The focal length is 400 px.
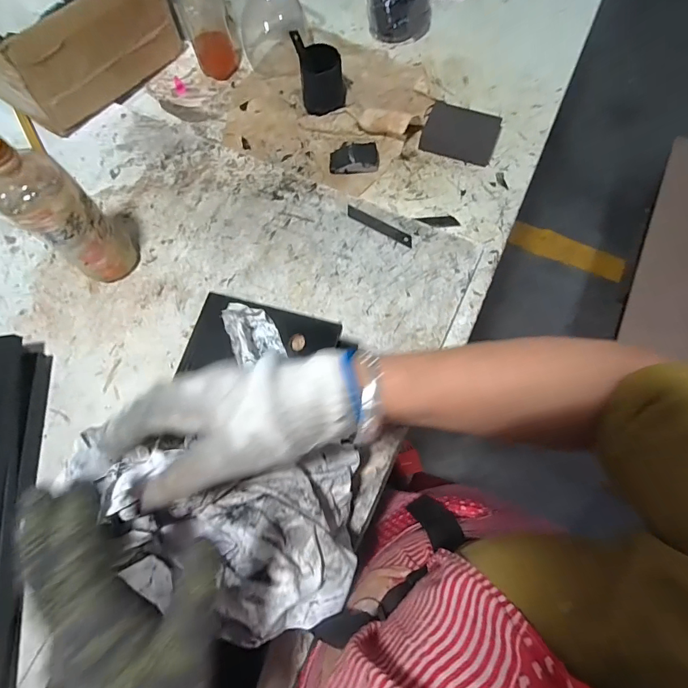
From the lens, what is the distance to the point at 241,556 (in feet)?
1.04

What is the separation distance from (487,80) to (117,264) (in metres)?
0.61

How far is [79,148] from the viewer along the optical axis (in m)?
0.58

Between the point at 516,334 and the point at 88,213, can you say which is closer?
the point at 88,213

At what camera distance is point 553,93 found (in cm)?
60.7

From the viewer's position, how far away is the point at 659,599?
5.92 inches

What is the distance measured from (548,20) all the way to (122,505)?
2.872 ft

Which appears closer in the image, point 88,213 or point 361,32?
point 88,213

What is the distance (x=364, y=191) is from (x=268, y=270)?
0.584 ft

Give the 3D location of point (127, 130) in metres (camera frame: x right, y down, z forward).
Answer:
(-0.325, -0.320, 0.597)

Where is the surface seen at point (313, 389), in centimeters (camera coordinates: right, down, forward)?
(-1.8, 2.6, 23.3)

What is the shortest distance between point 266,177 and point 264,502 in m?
0.43

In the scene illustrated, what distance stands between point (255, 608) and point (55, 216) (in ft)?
1.30

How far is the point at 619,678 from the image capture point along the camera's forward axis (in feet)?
0.47

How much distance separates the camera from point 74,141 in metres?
0.58

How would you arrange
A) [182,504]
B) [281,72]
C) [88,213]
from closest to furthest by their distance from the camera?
1. [182,504]
2. [88,213]
3. [281,72]

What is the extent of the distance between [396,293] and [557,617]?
369 mm

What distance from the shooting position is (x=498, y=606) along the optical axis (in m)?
0.19

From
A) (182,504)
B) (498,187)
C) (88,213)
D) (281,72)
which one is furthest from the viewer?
(281,72)

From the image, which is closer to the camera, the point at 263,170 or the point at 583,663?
the point at 583,663

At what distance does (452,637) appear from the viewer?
0.658 ft

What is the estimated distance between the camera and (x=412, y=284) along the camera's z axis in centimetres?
49.7

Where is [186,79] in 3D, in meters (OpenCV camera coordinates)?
(-0.252, -0.424, 0.638)
